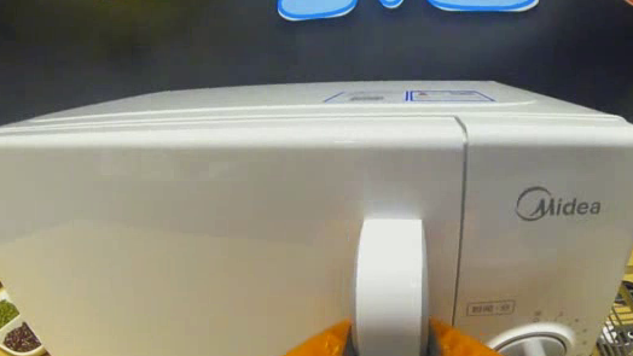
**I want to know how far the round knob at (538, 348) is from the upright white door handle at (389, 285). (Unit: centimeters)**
Estimated: 7.6 cm.

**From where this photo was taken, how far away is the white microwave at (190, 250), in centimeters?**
14.1 cm.

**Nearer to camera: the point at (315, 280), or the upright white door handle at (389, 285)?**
The upright white door handle at (389, 285) sits closer.

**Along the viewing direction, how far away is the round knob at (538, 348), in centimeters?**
Depth: 12.0 cm.

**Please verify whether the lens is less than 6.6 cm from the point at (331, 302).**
No.

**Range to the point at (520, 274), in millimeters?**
I'd say 118 mm.

